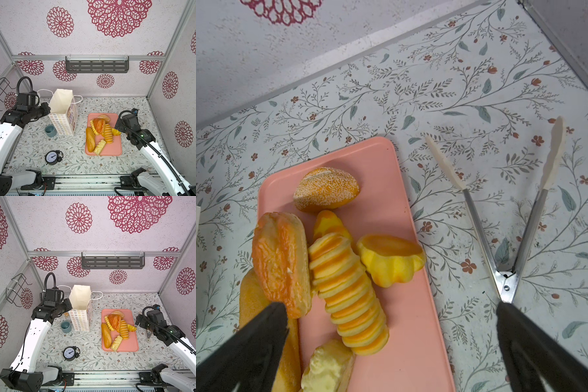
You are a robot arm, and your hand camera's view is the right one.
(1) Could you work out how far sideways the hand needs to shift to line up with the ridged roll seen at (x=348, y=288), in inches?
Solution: left by 1.9in
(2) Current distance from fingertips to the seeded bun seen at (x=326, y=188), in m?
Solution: 0.263m
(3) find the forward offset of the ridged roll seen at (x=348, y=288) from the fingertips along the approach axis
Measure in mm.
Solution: 118mm
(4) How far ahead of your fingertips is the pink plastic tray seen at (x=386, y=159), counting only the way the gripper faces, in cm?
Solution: 30.2cm
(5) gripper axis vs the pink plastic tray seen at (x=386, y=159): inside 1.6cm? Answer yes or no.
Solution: no
